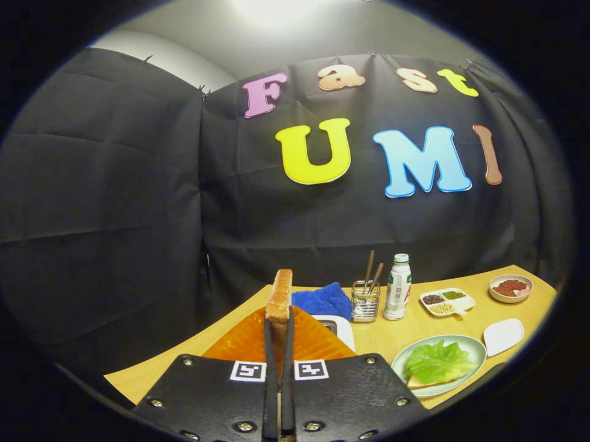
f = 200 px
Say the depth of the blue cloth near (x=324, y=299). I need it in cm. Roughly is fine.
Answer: 51 cm.
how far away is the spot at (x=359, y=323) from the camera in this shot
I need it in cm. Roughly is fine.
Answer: 46 cm.
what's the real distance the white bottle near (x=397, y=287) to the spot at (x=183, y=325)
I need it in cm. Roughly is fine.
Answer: 91 cm.
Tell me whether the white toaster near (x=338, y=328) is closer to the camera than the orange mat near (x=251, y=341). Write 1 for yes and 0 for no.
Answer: 0
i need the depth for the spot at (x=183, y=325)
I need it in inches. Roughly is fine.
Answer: 28 in.
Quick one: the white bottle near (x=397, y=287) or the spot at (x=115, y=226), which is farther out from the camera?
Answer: The spot at (x=115, y=226).
